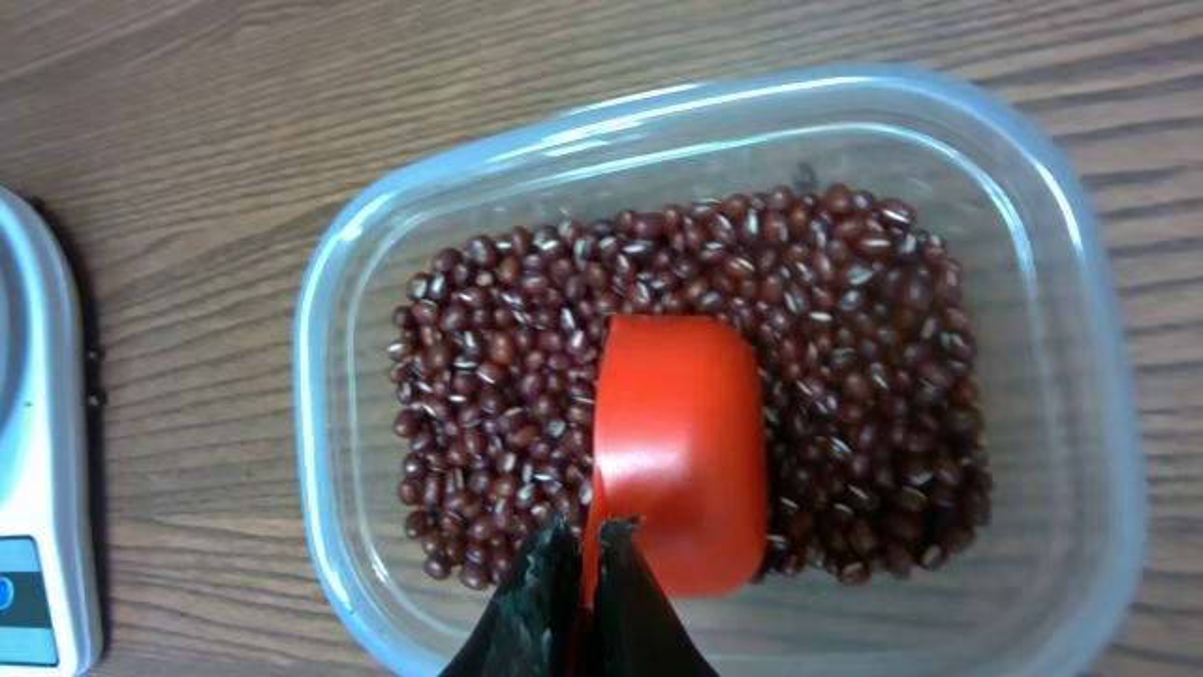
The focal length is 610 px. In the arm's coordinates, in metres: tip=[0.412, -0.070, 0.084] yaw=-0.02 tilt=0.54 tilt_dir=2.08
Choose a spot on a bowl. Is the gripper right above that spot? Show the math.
Bowl: at (1025, 602)
Spot straight below the gripper: (625, 527)
Error right in the picture ≈ 0.088 m
Error up in the picture ≈ -0.030 m
Picture right, in the arm's axes = (cos(yaw), sin(yaw)) = (cos(-0.02), sin(-0.02)) = (1.000, -0.020)
Picture up, in the arm's axes = (-sin(yaw), cos(yaw)) = (0.020, 1.000)
Move = error right × picture right + error up × picture up = 0.088 × (1.000, -0.020) + (-0.030) × (0.020, 1.000) = (0.087, -0.032) m
Target = tip + move = (0.412, -0.070) + (0.087, -0.032) = (0.499, -0.102) m
Length of the move = √(0.087² + (-0.032)²) = 0.093 m
Lined up (within 0.02 m)? 0.093 ≥ 0.02, so no
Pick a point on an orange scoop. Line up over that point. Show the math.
Orange scoop: at (679, 424)
Spot straight below the gripper: (625, 527)
Error right in the picture ≈ 0.010 m
Error up in the picture ≈ 0.019 m
Picture right, in the arm's axes = (cos(yaw), sin(yaw)) = (cos(-0.02), sin(-0.02)) = (1.000, -0.020)
Picture up, in the arm's axes = (-sin(yaw), cos(yaw)) = (0.020, 1.000)
Move = error right × picture right + error up × picture up = 0.010 × (1.000, -0.020) + 0.019 × (0.020, 1.000) = (0.010, 0.019) m
Target = tip + move = (0.412, -0.070) + (0.010, 0.019) = (0.422, -0.051) m
Length of the move = √(0.010² + 0.019²) = 0.021 m
Already lined up (within 0.02 m)? 0.021 ≥ 0.02, so no
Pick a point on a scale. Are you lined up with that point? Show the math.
Scale: at (47, 570)
Spot straight below the gripper: (625, 527)
Error right in the picture ≈ -0.253 m
Error up in the picture ≈ -0.057 m
Picture right, in the arm's axes = (cos(yaw), sin(yaw)) = (cos(-0.02), sin(-0.02)) = (1.000, -0.020)
Picture up, in the arm's axes = (-sin(yaw), cos(yaw)) = (0.020, 1.000)
Move = error right × picture right + error up × picture up = -0.253 × (1.000, -0.020) + (-0.057) × (0.020, 1.000) = (-0.254, -0.052) m
Target = tip + move = (0.412, -0.070) + (-0.254, -0.052) = (0.158, -0.122) m
Length of the move = √((-0.254)² + (-0.052)²) = 0.259 m
Lined up (within 0.02 m)? 0.259 ≥ 0.02, so no
